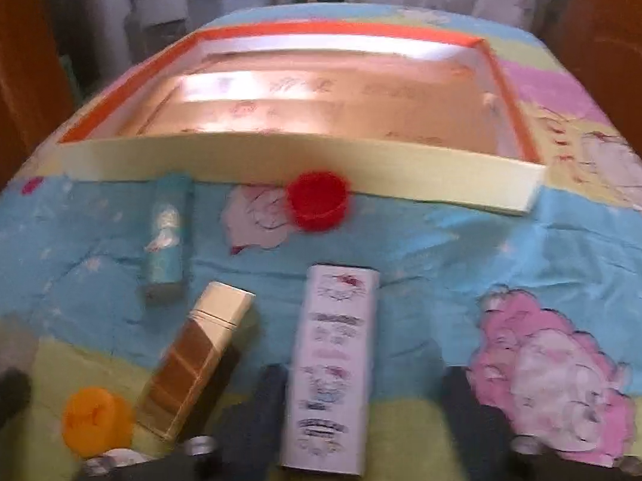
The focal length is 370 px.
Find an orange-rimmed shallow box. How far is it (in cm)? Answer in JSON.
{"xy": [412, 113], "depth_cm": 23.2}
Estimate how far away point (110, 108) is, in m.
0.21
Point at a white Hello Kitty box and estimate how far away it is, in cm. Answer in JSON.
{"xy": [326, 404], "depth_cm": 10.9}
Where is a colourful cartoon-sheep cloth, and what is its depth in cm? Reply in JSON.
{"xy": [576, 313], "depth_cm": 14.5}
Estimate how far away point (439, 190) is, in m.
0.17
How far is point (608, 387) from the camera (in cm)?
12.4
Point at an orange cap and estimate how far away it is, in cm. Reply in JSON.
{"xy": [98, 418], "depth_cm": 9.7}
